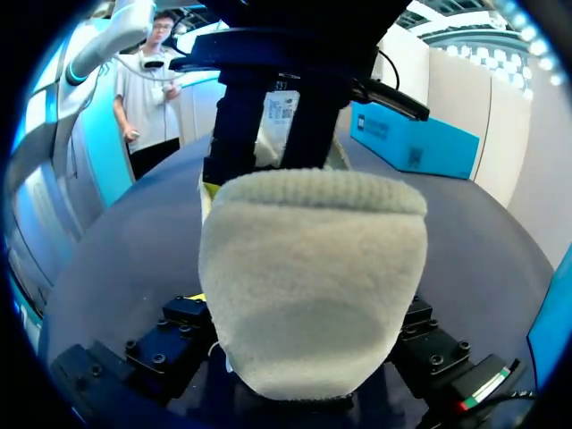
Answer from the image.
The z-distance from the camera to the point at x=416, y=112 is 6.7 cm.
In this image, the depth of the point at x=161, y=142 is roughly 84.2 cm.
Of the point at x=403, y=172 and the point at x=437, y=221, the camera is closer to the point at x=437, y=221.
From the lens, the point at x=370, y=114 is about 46.2 cm away.
